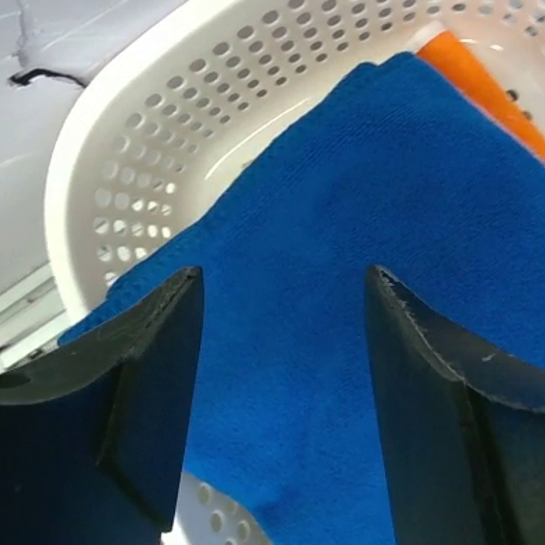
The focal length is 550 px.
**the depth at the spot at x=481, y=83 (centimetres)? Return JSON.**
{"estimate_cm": 23.7}

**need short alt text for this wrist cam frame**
Gripper over blue fabric in a white basket

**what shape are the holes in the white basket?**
They're small and round or oval.

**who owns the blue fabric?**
I can't tell who owns it from a photo.

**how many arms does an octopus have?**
An octopus has eight arms.

